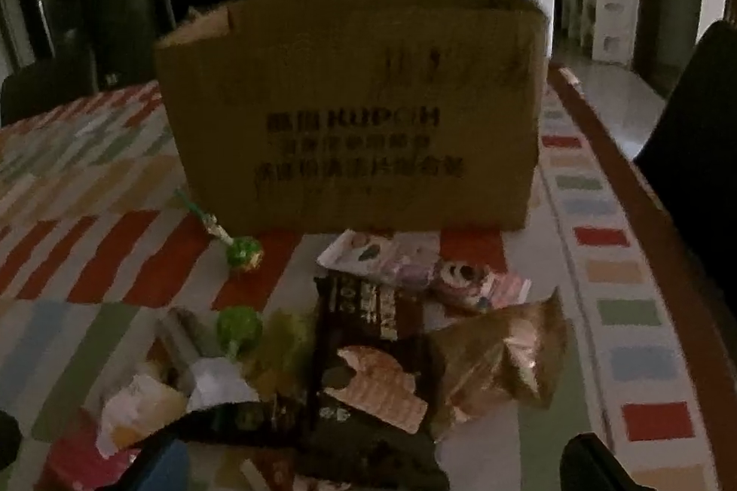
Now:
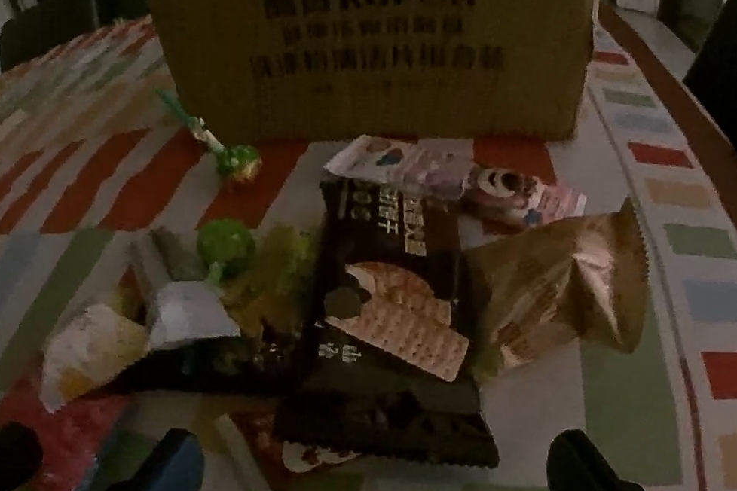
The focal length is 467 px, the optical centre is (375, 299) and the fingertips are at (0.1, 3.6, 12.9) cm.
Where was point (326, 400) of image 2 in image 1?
[324, 448]
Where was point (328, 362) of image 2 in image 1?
[327, 421]
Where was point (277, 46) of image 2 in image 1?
[277, 156]
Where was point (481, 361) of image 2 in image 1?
[437, 418]
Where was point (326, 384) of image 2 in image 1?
[324, 437]
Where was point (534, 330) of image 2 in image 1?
[477, 395]
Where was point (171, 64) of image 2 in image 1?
[186, 166]
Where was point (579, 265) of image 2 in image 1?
[508, 347]
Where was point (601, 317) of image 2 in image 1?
[524, 385]
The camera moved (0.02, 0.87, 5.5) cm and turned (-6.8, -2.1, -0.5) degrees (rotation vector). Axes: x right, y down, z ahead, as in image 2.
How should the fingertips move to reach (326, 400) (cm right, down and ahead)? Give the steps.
In image 1: (324, 448)
Lens distortion: too large to triangulate
Estimated depth ~ 12.1 cm
Right of the camera = (x - centre x) * depth / focal length = (326 - 375) * 12.1 / 467 = -1.3 cm
Down from the camera = (y - centre y) * depth / focal length = (400 - 299) * 12.1 / 467 = 2.6 cm
Offset = (right, down, depth) - fingertips = (-1.3, 2.6, 12.1) - (0.1, 3.6, 12.9) = (-1.4, -1.0, -0.8) cm
If I closed now, would that point be between the fingertips? maybe
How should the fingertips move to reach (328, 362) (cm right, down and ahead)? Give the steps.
In image 1: (327, 421)
Lens distortion: too large to triangulate
Estimated depth ~ 12.5 cm
Right of the camera = (x - centre x) * depth / focal length = (328 - 375) * 12.5 / 467 = -1.3 cm
Down from the camera = (y - centre y) * depth / focal length = (362 - 299) * 12.5 / 467 = 1.7 cm
Offset = (right, down, depth) - fingertips = (-1.3, 1.7, 12.5) - (0.1, 3.6, 12.9) = (-1.4, -1.9, -0.4) cm
If I closed now, would that point be between the fingertips? no
